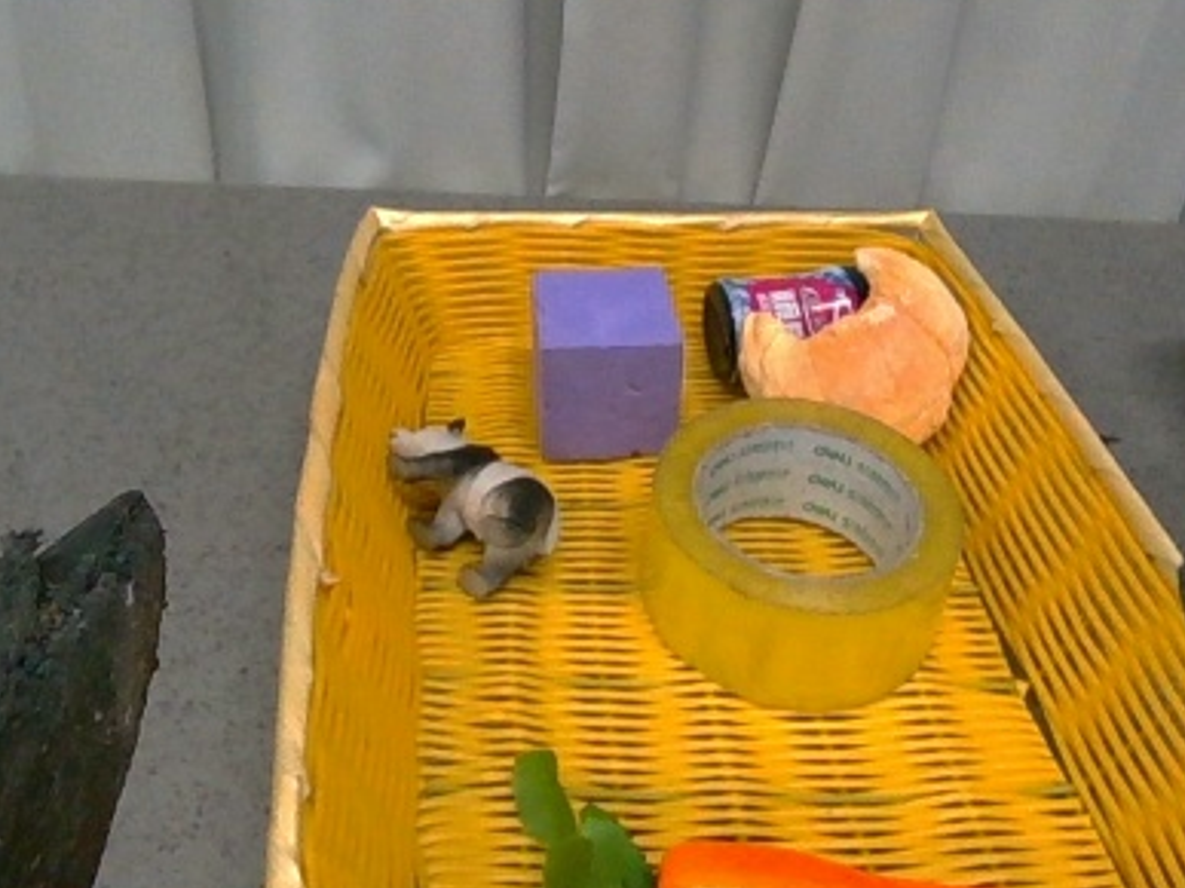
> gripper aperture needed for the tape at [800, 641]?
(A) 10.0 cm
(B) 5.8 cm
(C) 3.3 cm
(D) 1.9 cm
(A)
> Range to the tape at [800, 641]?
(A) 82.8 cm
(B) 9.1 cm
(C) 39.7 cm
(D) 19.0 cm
(C)
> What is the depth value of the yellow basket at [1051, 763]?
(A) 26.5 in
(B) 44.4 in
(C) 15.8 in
(C)
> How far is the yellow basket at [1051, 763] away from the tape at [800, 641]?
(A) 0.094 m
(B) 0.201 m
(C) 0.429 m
(A)
